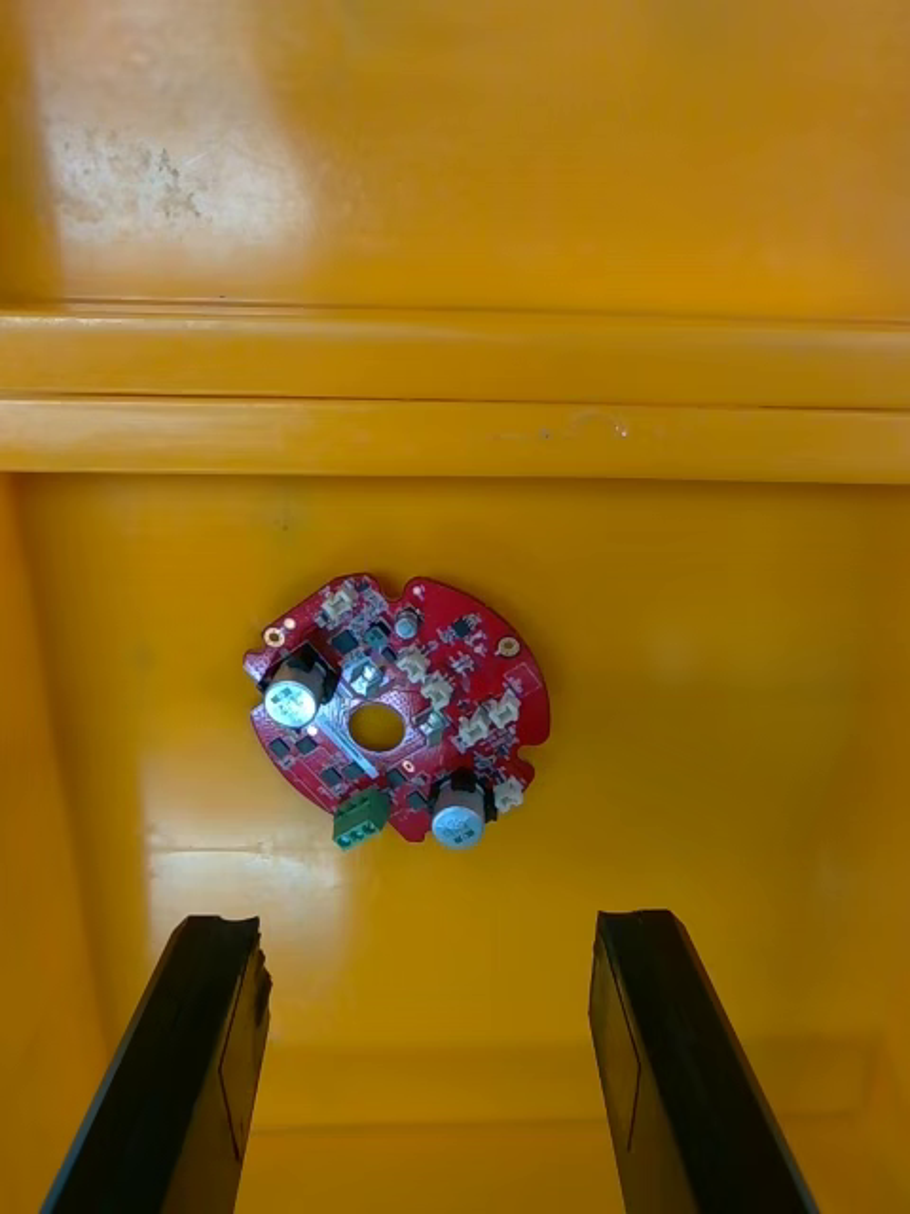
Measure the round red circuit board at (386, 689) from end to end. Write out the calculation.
Actual size ~ 9.0 cm
Edges: (309, 596), (493, 818)
Size in pixels = sqrt((493 - 309)**2 + (818 - 596)**2) = 288 px
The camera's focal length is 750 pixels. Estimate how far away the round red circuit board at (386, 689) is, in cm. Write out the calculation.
Depth = focal length * actual size / size in pixels = 750 * 9.0 / 288 = 23.4 cm
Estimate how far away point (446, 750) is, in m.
0.230
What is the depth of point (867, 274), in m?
0.202
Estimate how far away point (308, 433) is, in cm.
14.8
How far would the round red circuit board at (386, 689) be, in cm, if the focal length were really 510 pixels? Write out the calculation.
Depth = focal length * actual size / size in pixels = 510 * 9.0 / 288 = 15.9 cm
